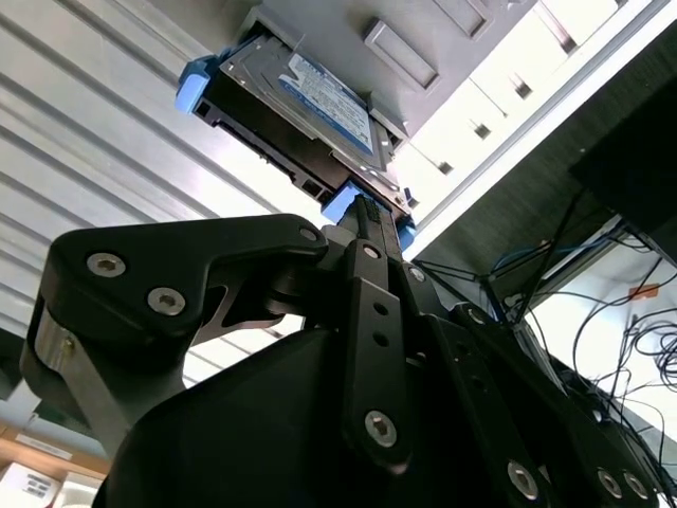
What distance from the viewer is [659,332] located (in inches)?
54.14

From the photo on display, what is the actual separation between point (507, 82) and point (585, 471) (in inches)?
11.57

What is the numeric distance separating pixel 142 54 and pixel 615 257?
1337 millimetres

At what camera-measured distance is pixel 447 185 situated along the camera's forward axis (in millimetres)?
351

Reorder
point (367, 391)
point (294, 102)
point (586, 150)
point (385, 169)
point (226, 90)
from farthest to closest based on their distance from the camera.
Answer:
point (586, 150)
point (385, 169)
point (294, 102)
point (226, 90)
point (367, 391)

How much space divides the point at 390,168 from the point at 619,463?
0.526ft

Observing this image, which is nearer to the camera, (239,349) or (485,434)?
(485,434)

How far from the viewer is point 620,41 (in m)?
0.292

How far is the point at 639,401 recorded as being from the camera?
154.6 cm

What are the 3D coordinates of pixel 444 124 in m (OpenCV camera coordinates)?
(0.083, -0.098, 0.323)

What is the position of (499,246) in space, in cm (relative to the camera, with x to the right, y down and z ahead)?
(52.7, -1.7, 135.5)

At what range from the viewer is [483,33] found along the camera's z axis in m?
0.273

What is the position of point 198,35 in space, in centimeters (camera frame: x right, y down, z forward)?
(-9.6, -14.9, 28.7)

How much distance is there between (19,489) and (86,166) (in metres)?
0.693

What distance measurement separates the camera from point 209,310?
3.94 inches

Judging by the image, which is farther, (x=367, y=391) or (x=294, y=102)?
(x=294, y=102)

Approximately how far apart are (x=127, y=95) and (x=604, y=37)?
0.346m

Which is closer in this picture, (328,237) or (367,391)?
(367,391)

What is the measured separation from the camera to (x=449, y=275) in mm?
1332

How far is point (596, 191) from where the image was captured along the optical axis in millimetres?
1100

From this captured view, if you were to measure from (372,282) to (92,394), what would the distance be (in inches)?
2.51

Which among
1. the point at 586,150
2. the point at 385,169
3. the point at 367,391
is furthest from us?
the point at 586,150

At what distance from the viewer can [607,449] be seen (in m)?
0.084
